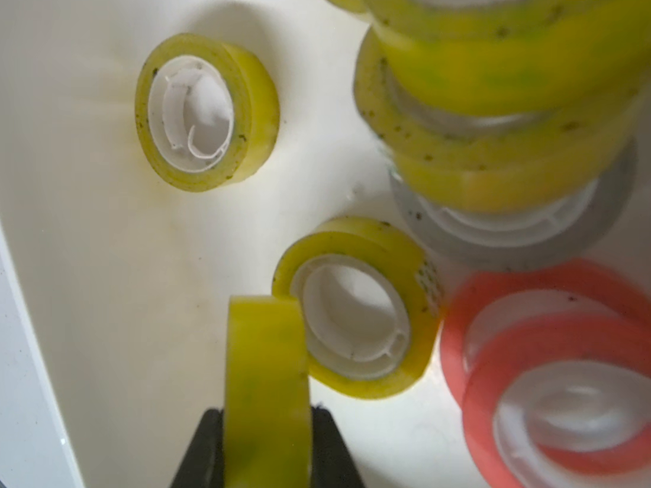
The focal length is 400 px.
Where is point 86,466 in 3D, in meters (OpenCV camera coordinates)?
(-0.069, 0.060, 0.112)

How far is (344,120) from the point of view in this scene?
4.78 inches

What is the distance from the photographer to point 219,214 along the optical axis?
149 mm

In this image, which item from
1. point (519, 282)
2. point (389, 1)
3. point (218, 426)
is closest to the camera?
point (389, 1)

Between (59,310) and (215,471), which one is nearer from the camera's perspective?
(215,471)

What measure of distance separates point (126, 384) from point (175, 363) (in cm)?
2.0

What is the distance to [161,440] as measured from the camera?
132mm

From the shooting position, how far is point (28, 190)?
4.11 inches

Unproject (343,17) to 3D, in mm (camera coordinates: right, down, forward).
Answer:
(5, -62, 113)

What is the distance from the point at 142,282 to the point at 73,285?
0.081ft

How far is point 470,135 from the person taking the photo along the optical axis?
72 mm

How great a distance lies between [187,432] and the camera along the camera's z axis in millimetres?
141

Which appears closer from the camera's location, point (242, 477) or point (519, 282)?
point (242, 477)

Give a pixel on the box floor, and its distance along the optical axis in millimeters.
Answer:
(92,170), 121 millimeters

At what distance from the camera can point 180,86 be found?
0.128m

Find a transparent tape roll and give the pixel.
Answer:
(266, 391)

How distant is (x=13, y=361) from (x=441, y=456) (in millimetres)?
270

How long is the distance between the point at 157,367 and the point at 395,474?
8.9 centimetres

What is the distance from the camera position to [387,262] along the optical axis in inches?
4.40
